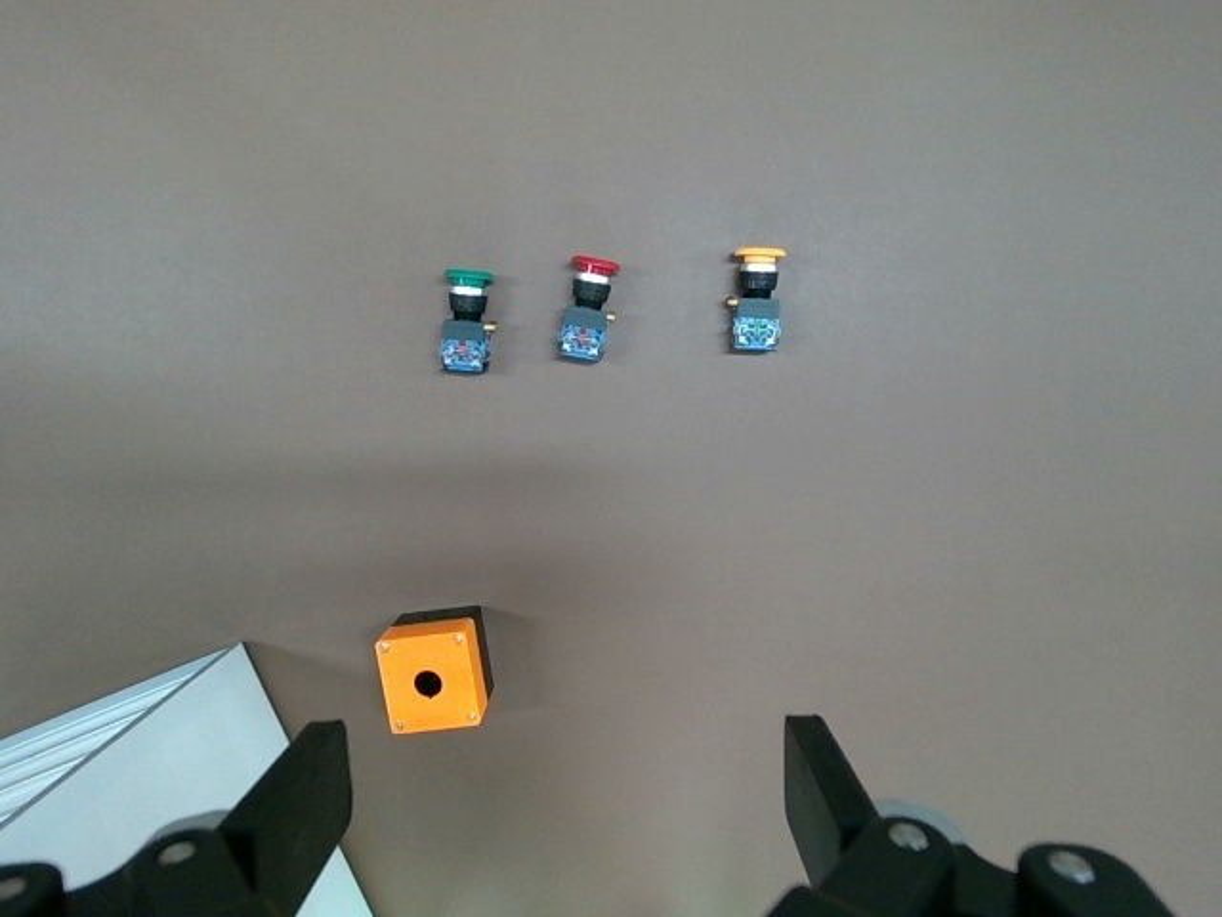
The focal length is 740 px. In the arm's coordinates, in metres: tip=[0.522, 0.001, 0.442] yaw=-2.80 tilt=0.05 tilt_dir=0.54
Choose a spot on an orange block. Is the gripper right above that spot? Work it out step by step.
Orange block: pixel (434, 669)
Going straight down, the gripper lands at: (622, 465)
Error right in the image ~ -0.147 m
Error up in the image ~ -0.150 m
Image right, in the arm's axes = (cos(yaw), sin(yaw)) = (cos(-2.80), sin(-2.80)) = (-0.942, -0.335)
Image up, in the arm's axes = (-sin(yaw), cos(yaw)) = (0.335, -0.942)
Move = error right * image right + error up * image up = -0.147 * (-0.942, -0.335) + (-0.150) * (0.335, -0.942) = (0.088, 0.191) m
Goal = tip + move = (0.522, 0.001) + (0.088, 0.191) = (0.610, 0.192) m
Length of the move = sqrt(0.088**2 + 0.191**2) = 0.210 m
Lined up (within 0.02 m)? 0.210 >= 0.02, so no
